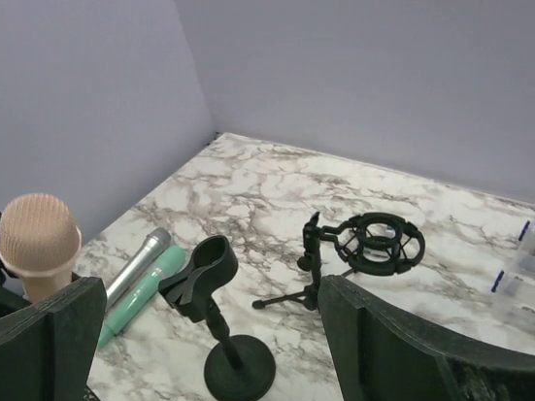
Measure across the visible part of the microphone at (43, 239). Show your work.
Real size: about 4.9 cm
Opposite edges: (4, 265), (75, 220)
Size in pixels = sqrt((75 - 4)^2 + (265 - 220)^2) = 84 px
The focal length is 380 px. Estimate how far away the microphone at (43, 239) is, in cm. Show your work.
Distance = focal length * real size / size in pixels = 380 * 4.9 / 84 = 22.2 cm
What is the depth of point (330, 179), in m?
0.848
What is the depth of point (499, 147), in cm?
65.2
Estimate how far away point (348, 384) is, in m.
0.118
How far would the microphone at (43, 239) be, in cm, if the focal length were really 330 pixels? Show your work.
Distance = focal length * real size / size in pixels = 330 * 4.9 / 84 = 19.3 cm
